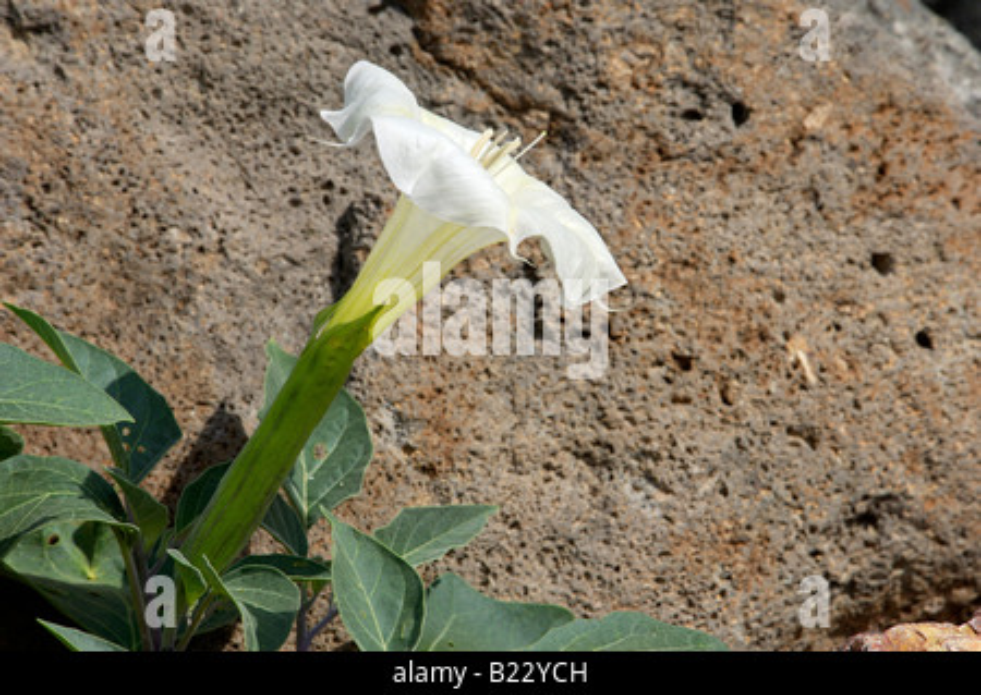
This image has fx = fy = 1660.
Query: How far is the flower petal at <439, 175> from where the picture was taken, in cm?
Result: Around 45.5 cm
Query: I'd like to know the distance between the flower petal at <439, 175> and the green flower tube at <275, 445>. (in cm)
Result: Around 10.8 cm
Query: Is the spot at <112, 153> further away from the camera than the white trumpet flower? Write 1 for yes and 0 for no.
Result: 1
Query: distance camera the green flower tube
(in cm)
Result: Around 51.0 cm
Query: Is the separation between the green leaf at <626, 637> and the camera under 40 cm? Write 1 for yes and 0 for no.
Result: 0
